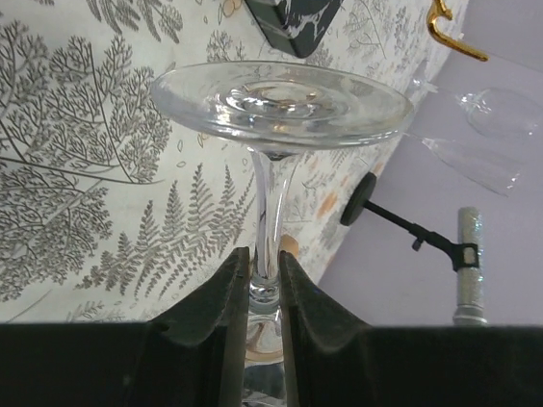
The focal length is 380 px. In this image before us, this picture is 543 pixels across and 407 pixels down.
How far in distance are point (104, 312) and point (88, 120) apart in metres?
0.12

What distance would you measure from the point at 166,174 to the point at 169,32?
0.07 m

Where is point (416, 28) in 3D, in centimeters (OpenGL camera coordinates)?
(18.2, 22.0, -47.8)

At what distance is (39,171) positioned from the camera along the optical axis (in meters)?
0.13

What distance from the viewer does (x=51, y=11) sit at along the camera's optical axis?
10.8cm

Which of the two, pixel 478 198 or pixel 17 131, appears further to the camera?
pixel 478 198

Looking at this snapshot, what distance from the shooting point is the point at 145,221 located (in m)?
0.20

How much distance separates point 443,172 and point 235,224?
0.75 m

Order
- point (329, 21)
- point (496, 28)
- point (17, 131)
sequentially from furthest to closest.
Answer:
1. point (496, 28)
2. point (329, 21)
3. point (17, 131)

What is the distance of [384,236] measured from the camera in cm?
92.4

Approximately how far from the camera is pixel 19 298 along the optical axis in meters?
0.15

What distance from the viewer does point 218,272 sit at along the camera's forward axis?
0.374 ft

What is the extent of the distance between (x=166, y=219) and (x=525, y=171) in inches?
35.51

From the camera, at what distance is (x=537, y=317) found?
31.94 inches

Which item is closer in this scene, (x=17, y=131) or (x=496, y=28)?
(x=17, y=131)

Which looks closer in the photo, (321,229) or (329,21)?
(329,21)

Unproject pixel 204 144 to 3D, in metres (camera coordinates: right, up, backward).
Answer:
(-0.037, 0.032, -0.207)

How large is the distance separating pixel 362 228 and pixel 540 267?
39.1 cm

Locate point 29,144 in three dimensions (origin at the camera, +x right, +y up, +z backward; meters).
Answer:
(-0.079, 0.019, -0.121)

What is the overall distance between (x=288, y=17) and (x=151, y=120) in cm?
8.0

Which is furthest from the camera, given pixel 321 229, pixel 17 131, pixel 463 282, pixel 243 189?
pixel 463 282

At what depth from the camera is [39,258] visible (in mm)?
148

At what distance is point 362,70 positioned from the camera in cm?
37.7
